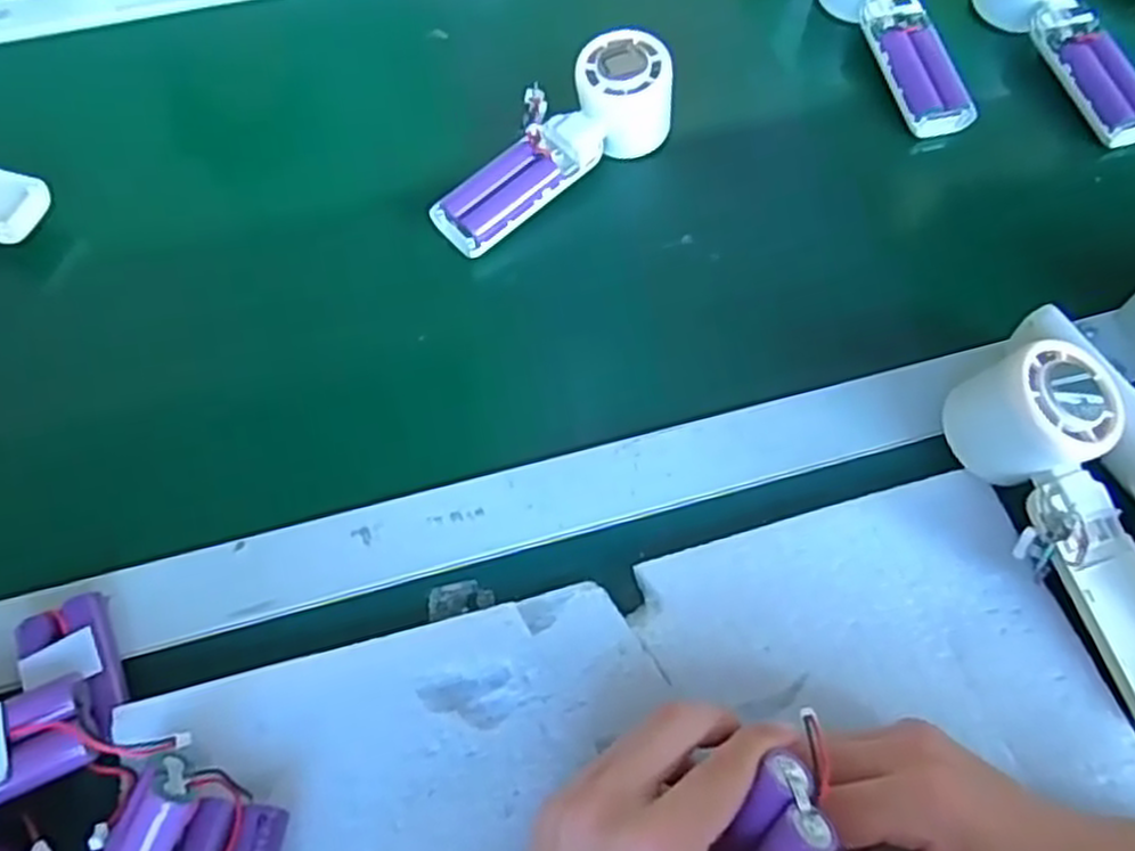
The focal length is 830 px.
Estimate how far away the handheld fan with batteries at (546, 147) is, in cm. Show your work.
Endpoints: (442, 235), (672, 57)
Physical span ≈ 17.5 cm
Apparent span = √((672 − 442)² + (235 − 57)²) = 291 px
Distance from the camera = focal length × physical span / apparent span = 830 × 17.5 / 291 = 49.9 cm
